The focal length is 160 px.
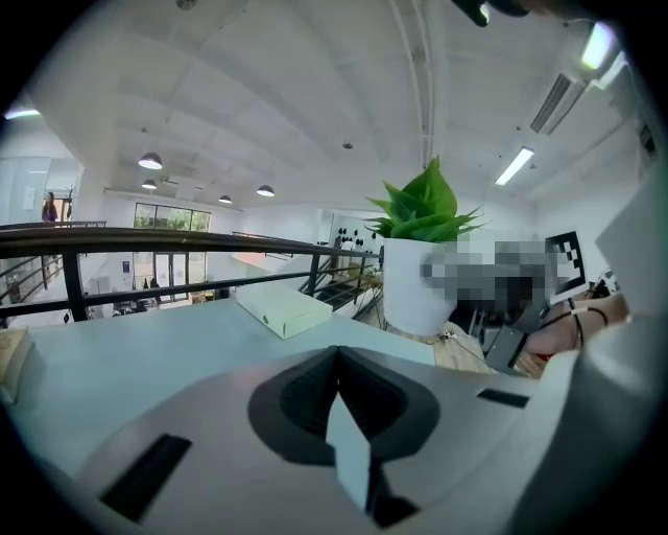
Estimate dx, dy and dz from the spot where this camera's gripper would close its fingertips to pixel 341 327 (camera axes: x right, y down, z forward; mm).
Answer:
(17, 164, 451)

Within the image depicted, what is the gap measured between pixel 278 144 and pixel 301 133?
83.4 centimetres

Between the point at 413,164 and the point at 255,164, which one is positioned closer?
the point at 413,164

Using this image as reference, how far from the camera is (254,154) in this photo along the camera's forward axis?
3734 mm

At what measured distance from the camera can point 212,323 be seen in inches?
15.75

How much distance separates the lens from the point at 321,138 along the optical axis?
315.3cm

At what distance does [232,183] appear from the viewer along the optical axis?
5239 mm

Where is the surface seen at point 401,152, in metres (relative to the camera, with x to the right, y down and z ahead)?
(1.595, -2.823, 3.110)

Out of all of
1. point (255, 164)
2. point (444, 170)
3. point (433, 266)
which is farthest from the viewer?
point (255, 164)

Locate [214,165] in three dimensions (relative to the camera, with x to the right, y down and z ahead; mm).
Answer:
(-4158, -3571, 4044)

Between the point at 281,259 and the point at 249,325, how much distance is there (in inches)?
206.39

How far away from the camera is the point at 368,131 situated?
2.687 meters

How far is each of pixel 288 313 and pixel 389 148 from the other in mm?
4270

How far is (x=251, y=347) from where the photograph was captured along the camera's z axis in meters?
0.356

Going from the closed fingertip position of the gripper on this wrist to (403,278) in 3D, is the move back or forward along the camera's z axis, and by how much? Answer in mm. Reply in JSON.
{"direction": "forward", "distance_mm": 35}

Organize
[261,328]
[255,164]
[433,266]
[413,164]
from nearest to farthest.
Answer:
1. [433,266]
2. [261,328]
3. [413,164]
4. [255,164]

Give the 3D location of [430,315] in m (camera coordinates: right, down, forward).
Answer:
(0.096, 0.046, 0.140)

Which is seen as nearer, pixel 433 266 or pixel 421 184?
pixel 433 266

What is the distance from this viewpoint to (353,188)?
13.367 ft

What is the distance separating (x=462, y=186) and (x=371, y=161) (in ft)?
8.446

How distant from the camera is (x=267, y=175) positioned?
194.51 inches

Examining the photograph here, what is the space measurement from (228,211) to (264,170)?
2.680 metres

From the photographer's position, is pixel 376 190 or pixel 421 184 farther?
pixel 376 190

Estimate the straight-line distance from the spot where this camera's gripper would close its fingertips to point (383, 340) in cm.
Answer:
48.2

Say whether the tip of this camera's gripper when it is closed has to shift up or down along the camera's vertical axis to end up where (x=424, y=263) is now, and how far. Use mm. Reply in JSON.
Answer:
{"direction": "up", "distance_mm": 58}

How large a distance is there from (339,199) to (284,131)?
7.474 ft

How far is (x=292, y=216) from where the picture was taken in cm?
519.5
